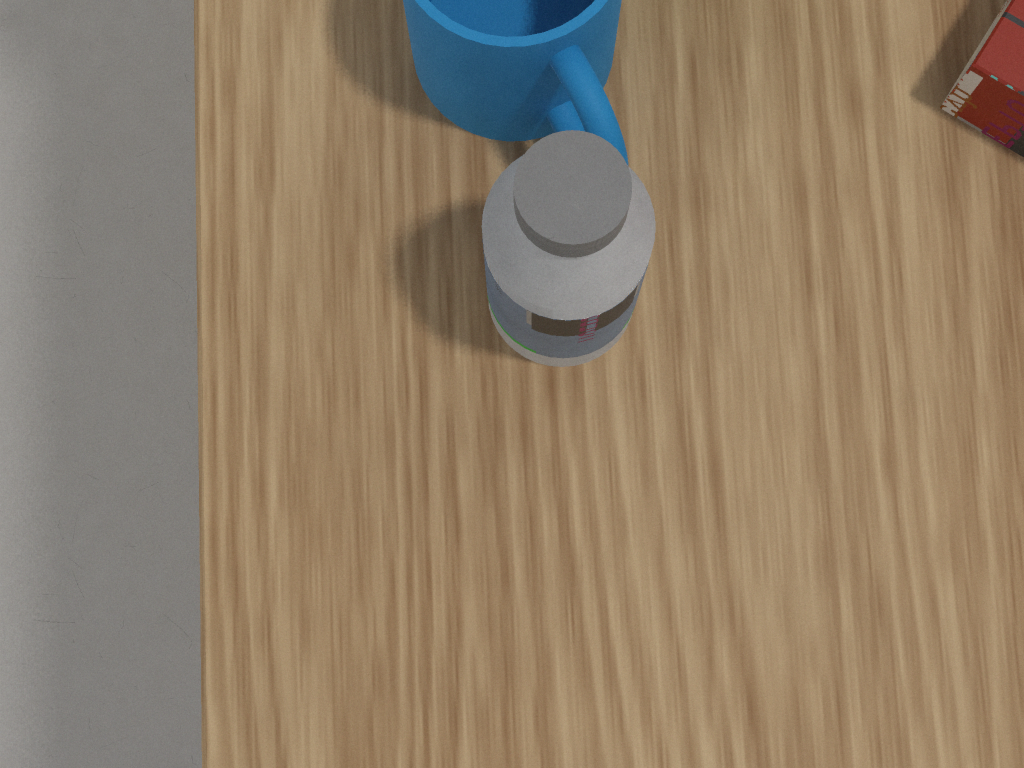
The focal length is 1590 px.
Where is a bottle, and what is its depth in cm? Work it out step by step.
Position in the image: (566, 248)
Endpoints: (482, 224), (645, 271)
Span in the image = sqrt((645 - 482)^2 + (271 - 224)^2) = 170 px
Physical span ≈ 4.6 cm
Depth = focal length * physical span / span in the image = 1590 * 4.6 / 170 = 43.0 cm
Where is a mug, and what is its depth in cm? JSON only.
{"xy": [518, 68], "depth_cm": 46.3}
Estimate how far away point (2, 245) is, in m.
1.306
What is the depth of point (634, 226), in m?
0.423
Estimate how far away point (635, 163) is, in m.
0.525
